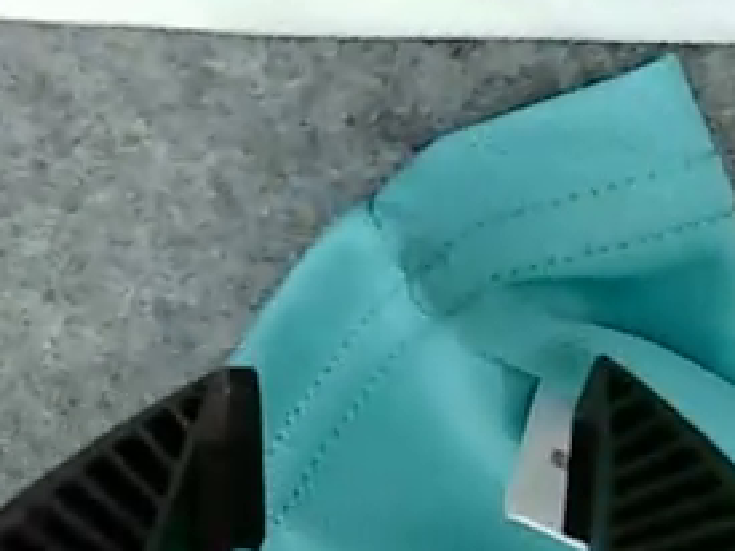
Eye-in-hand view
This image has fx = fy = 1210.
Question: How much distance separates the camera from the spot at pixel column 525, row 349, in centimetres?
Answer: About 15.3 cm.

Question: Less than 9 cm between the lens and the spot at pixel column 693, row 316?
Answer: No.

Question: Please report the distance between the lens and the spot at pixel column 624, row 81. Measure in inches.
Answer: About 5.7 in.

